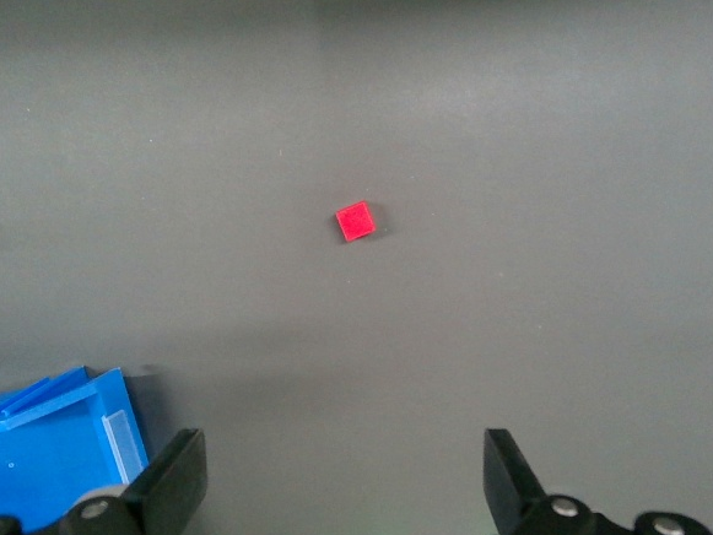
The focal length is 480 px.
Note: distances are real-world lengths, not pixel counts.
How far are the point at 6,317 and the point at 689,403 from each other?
0.906m

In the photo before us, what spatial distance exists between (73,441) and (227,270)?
328 millimetres

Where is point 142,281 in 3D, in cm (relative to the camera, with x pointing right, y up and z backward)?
(-27.1, -1.8, -60.6)

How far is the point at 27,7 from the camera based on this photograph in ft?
1.810

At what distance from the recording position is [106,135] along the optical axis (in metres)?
0.575

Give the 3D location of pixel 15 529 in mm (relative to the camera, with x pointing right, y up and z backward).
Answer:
(-71, -55, -99)

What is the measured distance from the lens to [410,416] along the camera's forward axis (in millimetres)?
628

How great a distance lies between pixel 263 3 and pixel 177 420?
0.533m

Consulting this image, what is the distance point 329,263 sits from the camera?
0.594 meters

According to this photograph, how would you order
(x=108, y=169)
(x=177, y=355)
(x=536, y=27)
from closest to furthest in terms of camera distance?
(x=536, y=27), (x=108, y=169), (x=177, y=355)

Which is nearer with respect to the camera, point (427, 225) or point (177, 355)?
point (427, 225)

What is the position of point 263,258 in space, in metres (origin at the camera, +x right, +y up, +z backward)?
(-0.116, 0.011, -0.596)

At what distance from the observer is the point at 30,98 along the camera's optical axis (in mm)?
570

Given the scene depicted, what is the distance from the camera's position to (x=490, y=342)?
0.606 metres

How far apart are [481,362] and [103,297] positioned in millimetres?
495

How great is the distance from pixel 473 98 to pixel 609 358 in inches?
14.68

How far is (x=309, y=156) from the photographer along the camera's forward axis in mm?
571

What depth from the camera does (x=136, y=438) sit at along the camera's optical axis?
610mm

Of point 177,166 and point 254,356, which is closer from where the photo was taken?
point 177,166

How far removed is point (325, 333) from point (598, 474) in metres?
0.423

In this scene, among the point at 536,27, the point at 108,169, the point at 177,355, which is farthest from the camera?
the point at 177,355

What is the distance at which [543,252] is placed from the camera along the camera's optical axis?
0.582 meters

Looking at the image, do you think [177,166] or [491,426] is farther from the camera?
[491,426]
